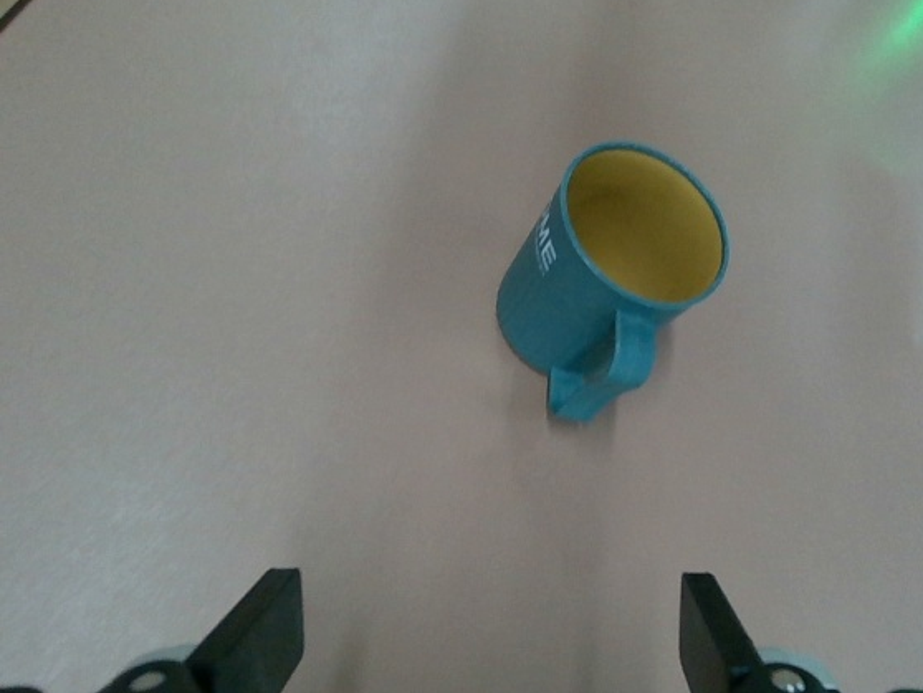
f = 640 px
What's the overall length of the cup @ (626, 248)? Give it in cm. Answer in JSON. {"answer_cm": 11.2}
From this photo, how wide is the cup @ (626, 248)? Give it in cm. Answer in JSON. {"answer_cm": 6.6}
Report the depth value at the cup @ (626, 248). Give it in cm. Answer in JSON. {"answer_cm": 30.3}
